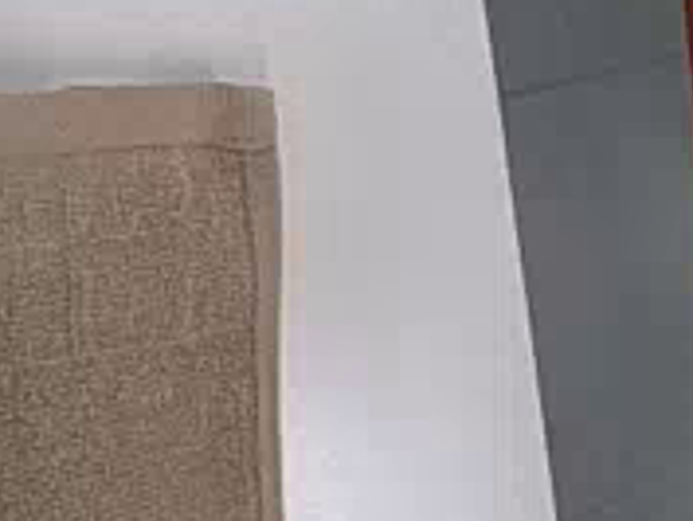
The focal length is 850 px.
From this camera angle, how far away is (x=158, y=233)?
23.3 cm

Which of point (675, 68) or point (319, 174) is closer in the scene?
point (319, 174)

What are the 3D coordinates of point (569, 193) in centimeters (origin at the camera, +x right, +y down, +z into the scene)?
(40.3, -12.6, 166.5)

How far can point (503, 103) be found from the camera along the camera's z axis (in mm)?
1534

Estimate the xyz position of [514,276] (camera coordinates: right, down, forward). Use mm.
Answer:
(61, 5, 332)

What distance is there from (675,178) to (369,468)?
1743mm

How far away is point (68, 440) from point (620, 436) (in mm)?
1731

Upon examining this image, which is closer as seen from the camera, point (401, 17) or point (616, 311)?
point (401, 17)

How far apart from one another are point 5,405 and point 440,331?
15.7 cm

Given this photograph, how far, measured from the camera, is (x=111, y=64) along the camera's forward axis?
0.223 metres

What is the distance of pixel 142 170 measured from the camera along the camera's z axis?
0.229 m

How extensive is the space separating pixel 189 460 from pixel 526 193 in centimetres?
139.7

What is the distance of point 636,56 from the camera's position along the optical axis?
177.6 cm

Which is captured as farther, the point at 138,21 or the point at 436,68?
the point at 436,68

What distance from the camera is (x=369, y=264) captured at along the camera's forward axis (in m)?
0.288

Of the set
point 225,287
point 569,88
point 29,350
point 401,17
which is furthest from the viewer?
point 569,88

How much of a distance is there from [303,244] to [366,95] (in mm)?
54

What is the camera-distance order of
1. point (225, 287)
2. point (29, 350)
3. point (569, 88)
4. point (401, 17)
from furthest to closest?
point (569, 88) → point (401, 17) → point (225, 287) → point (29, 350)

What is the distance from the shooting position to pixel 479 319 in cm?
32.3

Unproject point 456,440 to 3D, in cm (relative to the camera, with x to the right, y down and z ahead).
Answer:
(3.8, 6.5, 32.0)

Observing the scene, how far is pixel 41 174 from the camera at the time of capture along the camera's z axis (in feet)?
0.696

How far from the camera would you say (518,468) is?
34.3 centimetres

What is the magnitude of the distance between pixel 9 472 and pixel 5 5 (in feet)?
0.396
